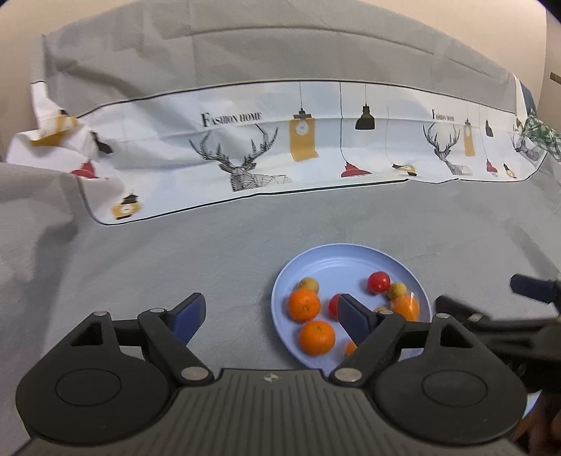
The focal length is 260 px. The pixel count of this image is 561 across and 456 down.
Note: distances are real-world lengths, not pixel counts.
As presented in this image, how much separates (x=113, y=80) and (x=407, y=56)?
0.70 metres

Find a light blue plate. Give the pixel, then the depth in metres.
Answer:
(337, 260), 0.354 metres

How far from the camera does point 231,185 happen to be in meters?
0.49

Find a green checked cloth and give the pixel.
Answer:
(540,137)

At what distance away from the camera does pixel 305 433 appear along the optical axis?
0.136ft

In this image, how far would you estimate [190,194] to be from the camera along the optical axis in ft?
1.53

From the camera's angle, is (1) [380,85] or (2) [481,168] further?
(2) [481,168]

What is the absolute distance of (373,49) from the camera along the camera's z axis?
0.48m

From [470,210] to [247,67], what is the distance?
0.58 m

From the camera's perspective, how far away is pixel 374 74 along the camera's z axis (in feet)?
1.68

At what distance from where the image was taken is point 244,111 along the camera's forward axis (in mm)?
494

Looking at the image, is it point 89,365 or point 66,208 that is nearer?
point 89,365

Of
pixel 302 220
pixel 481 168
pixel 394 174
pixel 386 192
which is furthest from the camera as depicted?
pixel 481 168

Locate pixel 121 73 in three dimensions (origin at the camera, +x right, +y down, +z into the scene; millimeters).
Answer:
(-302, -315, 373)

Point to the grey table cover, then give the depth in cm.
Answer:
(175,260), 34.9 cm

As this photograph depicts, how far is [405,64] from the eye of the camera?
51.3 cm

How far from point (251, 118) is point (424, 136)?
0.49 metres

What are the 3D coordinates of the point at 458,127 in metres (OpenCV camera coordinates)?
(0.591, -0.342, 0.631)

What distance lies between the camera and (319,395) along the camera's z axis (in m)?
0.05

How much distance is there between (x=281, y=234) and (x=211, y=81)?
13.25 inches
